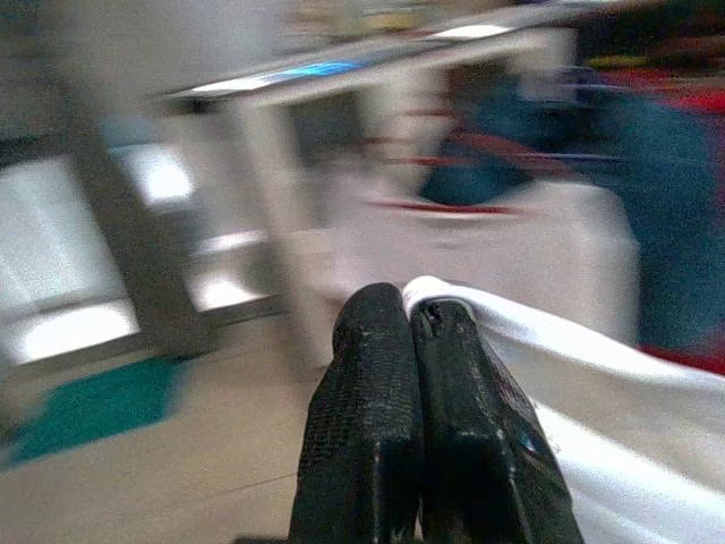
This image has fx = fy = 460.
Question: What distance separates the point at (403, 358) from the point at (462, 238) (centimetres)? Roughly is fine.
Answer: Around 44 cm, point to point.

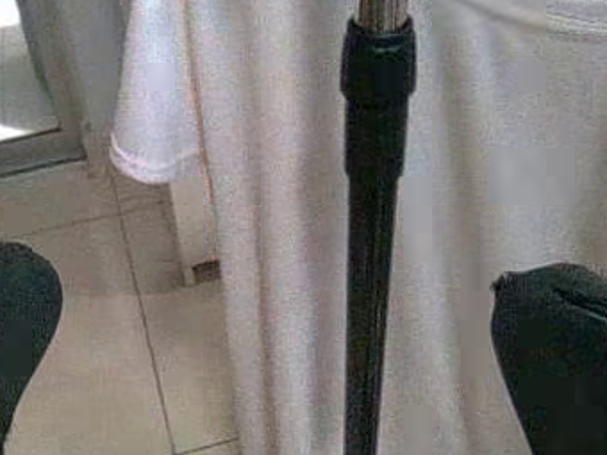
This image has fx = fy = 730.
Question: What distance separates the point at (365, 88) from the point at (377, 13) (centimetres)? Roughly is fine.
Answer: Around 4 cm, point to point.

